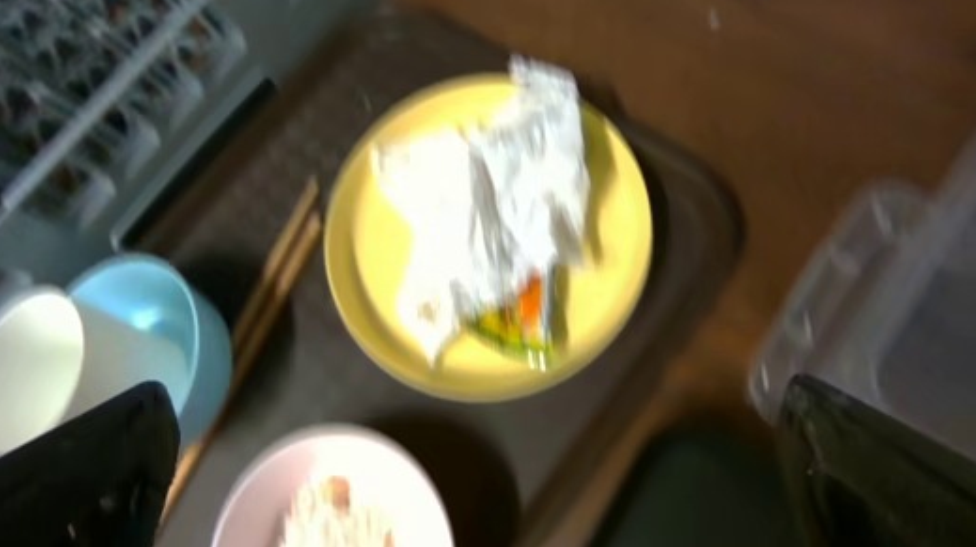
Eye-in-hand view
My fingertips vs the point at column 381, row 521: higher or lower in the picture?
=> higher
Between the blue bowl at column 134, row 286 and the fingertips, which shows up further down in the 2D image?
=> the fingertips
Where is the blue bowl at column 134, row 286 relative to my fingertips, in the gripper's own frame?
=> left by 8 inches, down by 5 inches, forward by 9 inches
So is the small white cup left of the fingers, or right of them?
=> left
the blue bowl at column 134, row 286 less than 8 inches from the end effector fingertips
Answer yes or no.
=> no
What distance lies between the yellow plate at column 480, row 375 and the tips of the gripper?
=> roughly 9 inches
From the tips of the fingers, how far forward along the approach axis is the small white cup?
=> roughly 6 inches
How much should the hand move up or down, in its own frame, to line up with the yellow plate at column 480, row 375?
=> down by 6 inches
